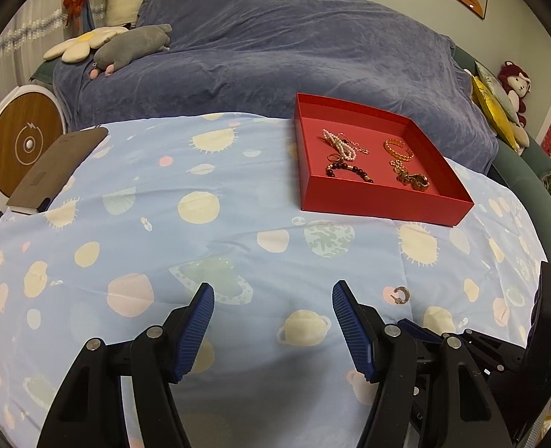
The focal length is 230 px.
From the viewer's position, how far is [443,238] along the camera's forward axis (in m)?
0.242

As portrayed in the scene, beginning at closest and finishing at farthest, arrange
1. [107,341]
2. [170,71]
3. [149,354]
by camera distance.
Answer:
[149,354] < [107,341] < [170,71]

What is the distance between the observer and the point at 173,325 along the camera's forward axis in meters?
0.080

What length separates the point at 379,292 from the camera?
190 mm

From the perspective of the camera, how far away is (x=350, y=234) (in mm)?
219

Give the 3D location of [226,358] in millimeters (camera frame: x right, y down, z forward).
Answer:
(-36, 97, 141)

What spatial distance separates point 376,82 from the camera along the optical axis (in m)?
0.711

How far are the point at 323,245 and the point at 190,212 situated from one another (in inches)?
5.42

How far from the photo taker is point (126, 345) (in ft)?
0.219

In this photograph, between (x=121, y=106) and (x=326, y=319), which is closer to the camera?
(x=326, y=319)

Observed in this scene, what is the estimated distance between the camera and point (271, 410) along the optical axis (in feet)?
0.393

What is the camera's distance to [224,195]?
24.4cm

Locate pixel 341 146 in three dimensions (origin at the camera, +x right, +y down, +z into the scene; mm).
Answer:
(99, -119, 320)

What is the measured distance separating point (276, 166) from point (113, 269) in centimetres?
22.4

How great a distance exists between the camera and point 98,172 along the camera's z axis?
0.247 metres

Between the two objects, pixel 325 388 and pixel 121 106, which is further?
pixel 121 106

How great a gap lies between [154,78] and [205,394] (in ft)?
3.053

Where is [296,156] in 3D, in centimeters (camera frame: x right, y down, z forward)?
(2.9, -9.3, 30.1)

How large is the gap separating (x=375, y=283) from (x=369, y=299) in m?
0.019

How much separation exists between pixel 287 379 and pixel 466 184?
490 mm

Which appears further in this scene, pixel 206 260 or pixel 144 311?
pixel 206 260

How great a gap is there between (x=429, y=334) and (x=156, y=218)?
0.276 metres

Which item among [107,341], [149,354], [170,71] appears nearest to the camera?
[149,354]
